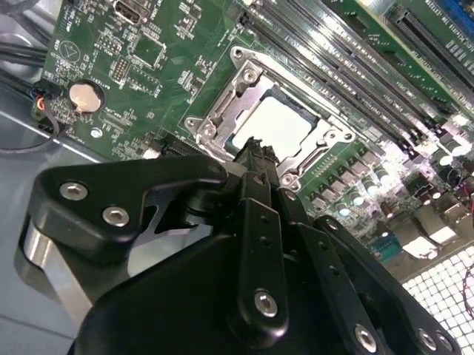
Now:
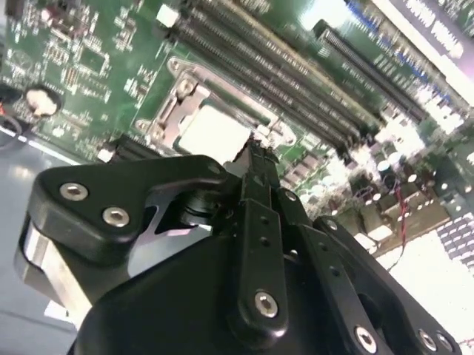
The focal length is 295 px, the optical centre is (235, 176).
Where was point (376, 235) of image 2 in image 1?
[438, 238]
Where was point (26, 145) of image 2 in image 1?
[60, 147]
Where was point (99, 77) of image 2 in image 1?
[152, 69]
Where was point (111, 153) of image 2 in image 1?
[156, 154]
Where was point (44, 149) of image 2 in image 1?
[78, 152]
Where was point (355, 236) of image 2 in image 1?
[416, 239]
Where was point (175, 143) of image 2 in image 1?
[228, 142]
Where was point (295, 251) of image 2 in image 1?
on the gripper
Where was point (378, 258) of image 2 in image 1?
[440, 263]
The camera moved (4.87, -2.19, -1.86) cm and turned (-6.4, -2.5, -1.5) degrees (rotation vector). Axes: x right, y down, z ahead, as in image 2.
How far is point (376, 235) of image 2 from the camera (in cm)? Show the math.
Match in image 1: (438, 238)
Lens distortion: small
Corrected for the turn = (438, 238) rotated by (6.4, 2.5, 1.5) degrees = (452, 211)
Shift in x = 452 − 376 = 76 px
Pixels from centre = 452 − 235 = 217 px
Depth = (focal length × move right − pixels from centre × move ahead) ÷ shift = (295 × 4.87 − 217 × (-1.86)) ÷ 76 = (1436.65 − (-403.62)) ÷ 76 = 1840.27 ÷ 76 = 24.2 cm
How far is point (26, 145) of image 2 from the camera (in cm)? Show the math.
Match in image 1: (60, 147)
Lens distortion: small
Corrected for the turn = (60, 147) rotated by (6.4, 2.5, 1.5) degrees = (75, 110)
Shift in x = 75 − 26 = 49 px
Pixels from centre = 75 − 235 = -160 px
Depth = (focal length × move right − pixels from centre × move ahead) ÷ shift = (295 × 4.87 − (-160) × (-1.86)) ÷ 49 = (1436.65 − 297.6) ÷ 49 = 1139.05 ÷ 49 = 23.2 cm
